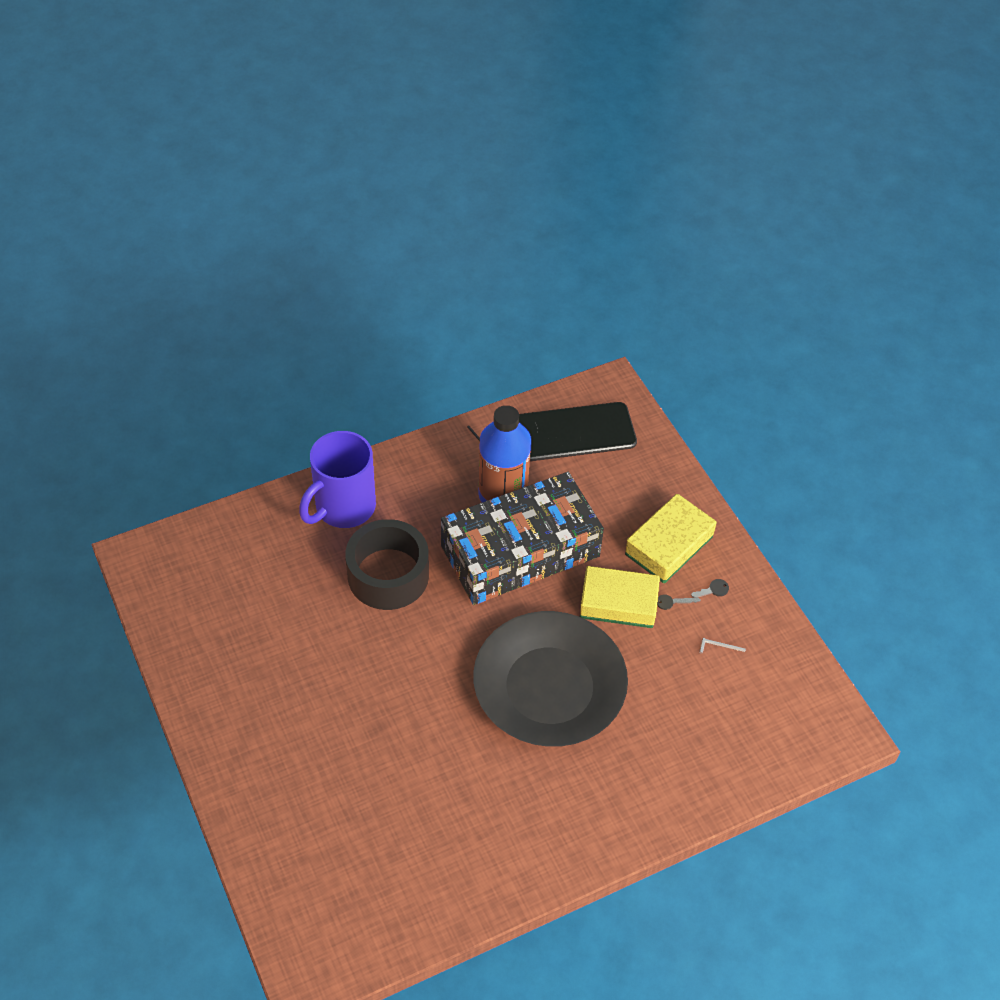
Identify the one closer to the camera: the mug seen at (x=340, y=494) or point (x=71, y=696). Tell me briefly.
Looks like the mug seen at (x=340, y=494).
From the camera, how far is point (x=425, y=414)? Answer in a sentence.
It's 2.91 m away.
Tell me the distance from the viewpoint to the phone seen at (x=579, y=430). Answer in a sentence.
It's roughly 1.94 m from the lens.
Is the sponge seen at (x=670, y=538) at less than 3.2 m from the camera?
yes
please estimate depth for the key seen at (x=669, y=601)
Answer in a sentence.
That's 1.79 m.
